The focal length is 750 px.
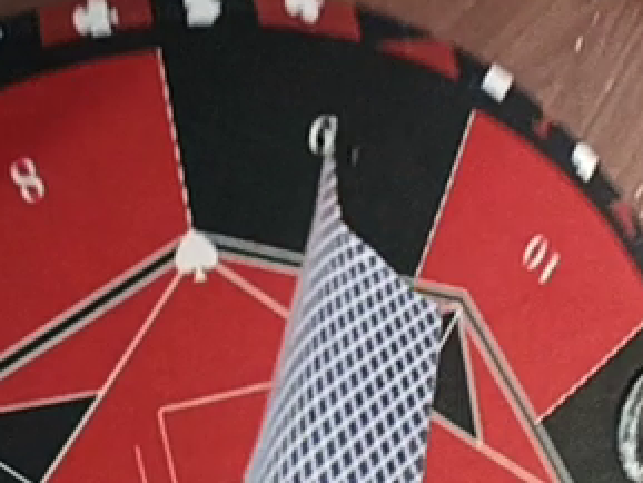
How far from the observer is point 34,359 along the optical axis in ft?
0.778

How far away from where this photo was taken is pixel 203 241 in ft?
0.863

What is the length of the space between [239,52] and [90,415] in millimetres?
143

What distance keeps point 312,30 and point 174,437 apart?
162 mm

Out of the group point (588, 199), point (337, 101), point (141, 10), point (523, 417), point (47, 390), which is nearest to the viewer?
point (47, 390)

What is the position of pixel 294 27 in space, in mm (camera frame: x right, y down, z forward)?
(-10, -83, 283)

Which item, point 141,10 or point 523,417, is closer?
point 141,10

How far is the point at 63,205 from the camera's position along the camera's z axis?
0.245 m

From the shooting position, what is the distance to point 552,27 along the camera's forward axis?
338 millimetres

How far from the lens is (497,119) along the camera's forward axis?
316 millimetres

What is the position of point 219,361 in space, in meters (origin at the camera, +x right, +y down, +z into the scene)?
(-0.036, 0.043, 0.261)

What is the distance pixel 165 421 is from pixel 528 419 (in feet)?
0.507

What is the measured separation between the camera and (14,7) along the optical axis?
0.245 m

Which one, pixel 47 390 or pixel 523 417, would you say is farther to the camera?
pixel 523 417

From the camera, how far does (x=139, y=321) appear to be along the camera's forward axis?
252 millimetres

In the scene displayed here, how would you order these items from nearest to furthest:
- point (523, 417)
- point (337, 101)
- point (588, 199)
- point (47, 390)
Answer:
1. point (47, 390)
2. point (337, 101)
3. point (523, 417)
4. point (588, 199)

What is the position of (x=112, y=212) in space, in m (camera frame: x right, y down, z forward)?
(-0.072, -0.010, 0.251)

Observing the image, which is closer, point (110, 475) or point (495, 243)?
point (110, 475)

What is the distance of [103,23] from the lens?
0.835ft

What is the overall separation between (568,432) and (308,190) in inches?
6.35

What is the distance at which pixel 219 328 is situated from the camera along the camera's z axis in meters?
0.262

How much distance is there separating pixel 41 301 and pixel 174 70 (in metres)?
0.096

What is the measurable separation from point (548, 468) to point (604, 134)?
15.7 cm
